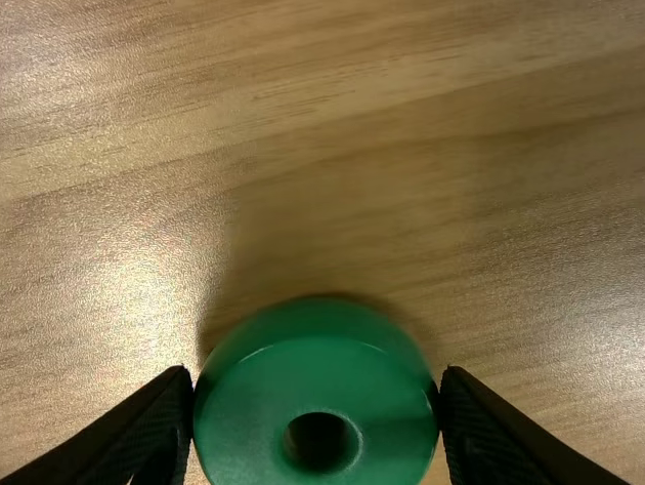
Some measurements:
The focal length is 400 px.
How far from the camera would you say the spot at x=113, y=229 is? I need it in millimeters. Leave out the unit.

92

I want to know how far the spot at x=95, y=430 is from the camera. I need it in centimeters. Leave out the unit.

6.2

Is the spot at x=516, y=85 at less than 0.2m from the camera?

Yes.

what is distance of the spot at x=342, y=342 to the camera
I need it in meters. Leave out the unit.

0.082

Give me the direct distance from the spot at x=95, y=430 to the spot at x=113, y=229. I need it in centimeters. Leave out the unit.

4.6

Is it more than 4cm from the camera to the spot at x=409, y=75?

Yes.

